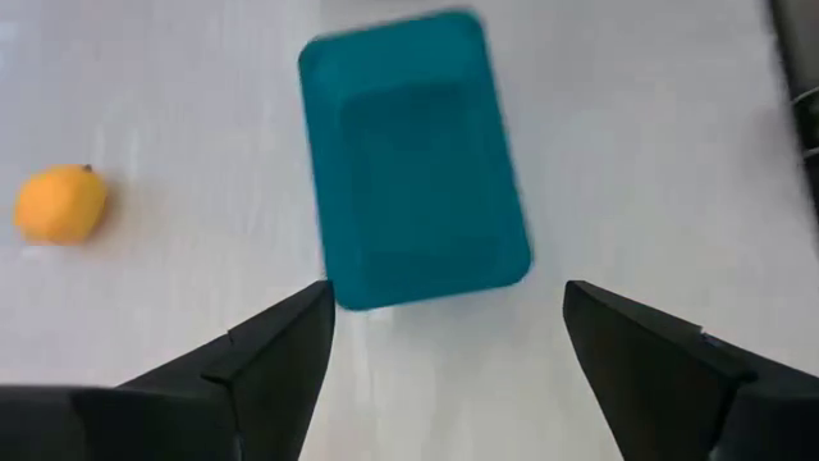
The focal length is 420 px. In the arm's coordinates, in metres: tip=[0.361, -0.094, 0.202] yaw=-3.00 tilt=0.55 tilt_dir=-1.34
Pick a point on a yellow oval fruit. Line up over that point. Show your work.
Yellow oval fruit: pixel (60, 199)
Where the gripper would land: (442, 314)
Gap right in the image ≈ -0.278 m
Gap up in the image ≈ 0.081 m
Image right, in the arm's axes = (cos(yaw), sin(yaw)) = (cos(-3.00), sin(-3.00)) = (-0.990, -0.141)
Image up, in the arm's axes = (-sin(yaw), cos(yaw)) = (0.141, -0.990)
Move = gap right * image right + gap up * image up = -0.278 * (-0.990, -0.141) + 0.081 * (0.141, -0.990) = (0.287, -0.041) m
New position = tip + move = (0.361, -0.094) + (0.287, -0.041) = (0.648, -0.135) m
Length of the move = sqrt(0.287^2 + (-0.041)^2) = 0.290 m
Already lined up (within 0.02 m)? 0.290 >= 0.02, so no
